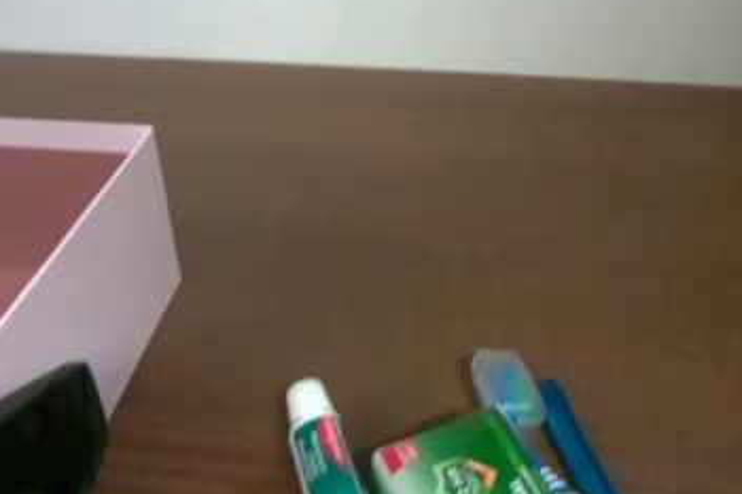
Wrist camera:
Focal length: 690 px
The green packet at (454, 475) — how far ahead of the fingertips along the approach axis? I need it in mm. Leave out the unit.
100
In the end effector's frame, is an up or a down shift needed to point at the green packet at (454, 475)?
down
